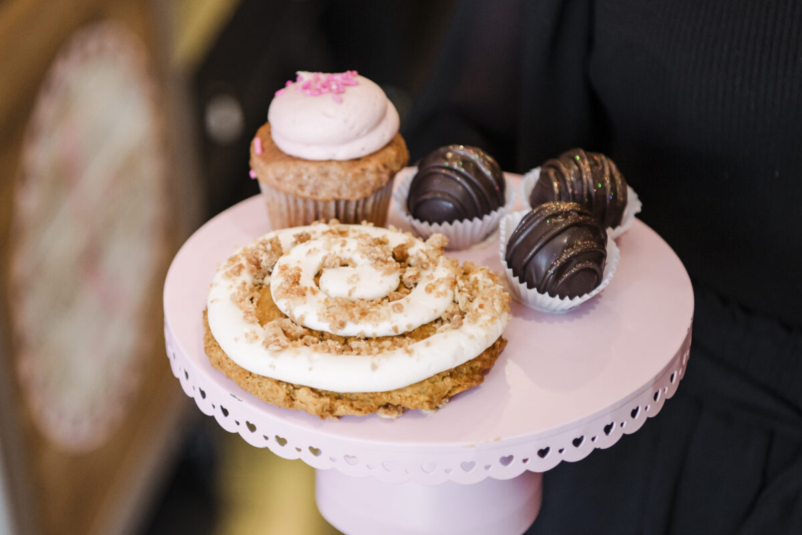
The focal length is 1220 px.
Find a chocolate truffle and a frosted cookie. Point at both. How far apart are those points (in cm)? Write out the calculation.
Chocolate truffle: at (456, 185), depth ≈ 54.6 cm
Frosted cookie: at (353, 321), depth ≈ 47.2 cm
Offset across the image ≈ 7.2 cm
Depth offset = 54.6 - 47.2 = 7.4 cm
Distance = √(offset across the image² + depth offset²) = √(7.2² + 7.4²) = 10.3 cm
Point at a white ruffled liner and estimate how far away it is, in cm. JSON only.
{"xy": [536, 295], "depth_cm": 51.1}
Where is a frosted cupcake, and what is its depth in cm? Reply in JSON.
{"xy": [329, 151], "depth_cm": 54.8}
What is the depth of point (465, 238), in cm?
55.8
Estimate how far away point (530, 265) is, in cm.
51.0
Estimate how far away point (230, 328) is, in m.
0.473
